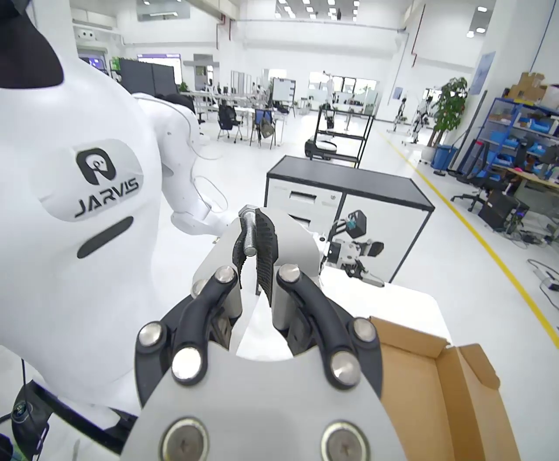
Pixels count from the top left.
Q: closer one? the surface at (480, 82) / the surface at (189, 59)
A: The surface at (480, 82)
Q: Compute the norm of the vector from the surface at (433, 53) to the surface at (147, 39). Report lengths in metres.
A: Approximately 7.1 m
Q: i need the depth for the surface at (429, 287)
Report lengths in metres.
A: Approximately 1.7 m
Q: How far back from the lens is the surface at (426, 271) (metres)?
A: Approximately 1.9 m
Q: Estimate how far from the lens the surface at (147, 39) is. Report lengths in metres.
A: Approximately 5.1 m
Q: What's the depth of the surface at (433, 53) in this frame (metres)?
A: Approximately 4.6 m
Q: How far into the scene is the surface at (268, 331), counting from the camera (metres)?
A: Approximately 0.6 m
